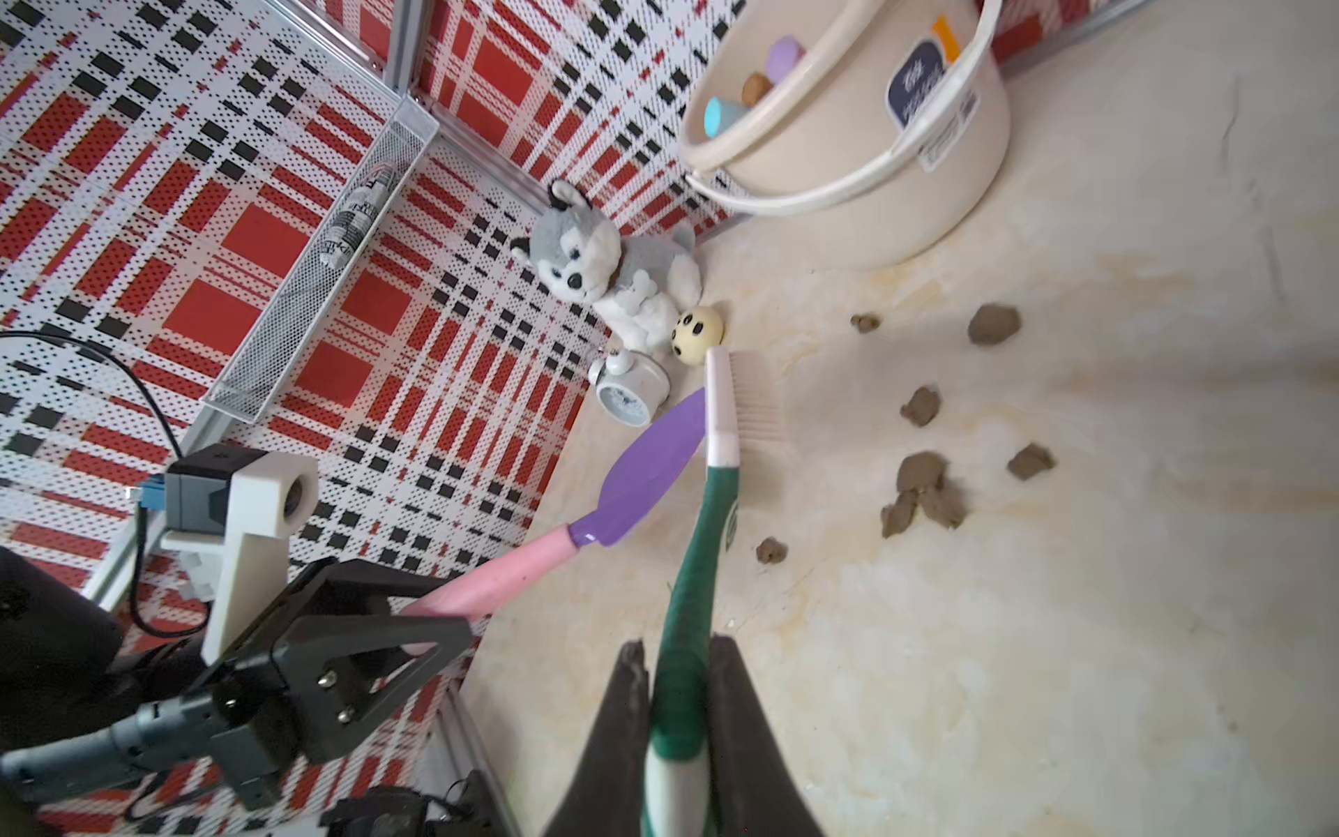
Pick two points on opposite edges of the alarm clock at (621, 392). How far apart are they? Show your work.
Real size: about 8.7 cm
Endpoints: (608, 412), (646, 356)
Apparent size = sqrt((646 - 608)^2 + (412 - 356)^2) = 68 px
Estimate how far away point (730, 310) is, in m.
0.57
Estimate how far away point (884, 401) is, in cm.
34.8
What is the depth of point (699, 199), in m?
0.74
